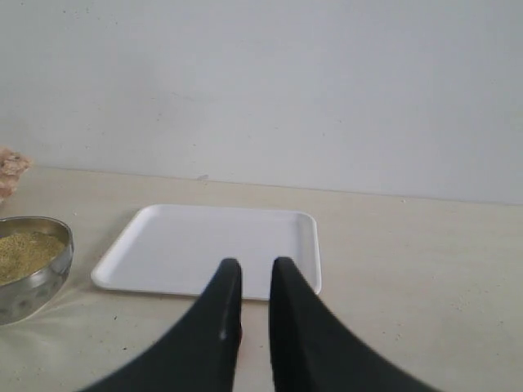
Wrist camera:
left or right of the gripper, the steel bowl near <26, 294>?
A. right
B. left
B
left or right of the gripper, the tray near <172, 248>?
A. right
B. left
B
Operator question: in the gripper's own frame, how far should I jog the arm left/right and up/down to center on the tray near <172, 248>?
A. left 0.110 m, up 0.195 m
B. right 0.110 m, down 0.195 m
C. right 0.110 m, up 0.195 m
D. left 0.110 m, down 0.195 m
D
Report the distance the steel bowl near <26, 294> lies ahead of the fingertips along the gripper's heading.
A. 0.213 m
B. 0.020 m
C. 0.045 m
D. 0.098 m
A
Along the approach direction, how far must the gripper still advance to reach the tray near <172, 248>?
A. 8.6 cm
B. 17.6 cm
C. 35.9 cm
C
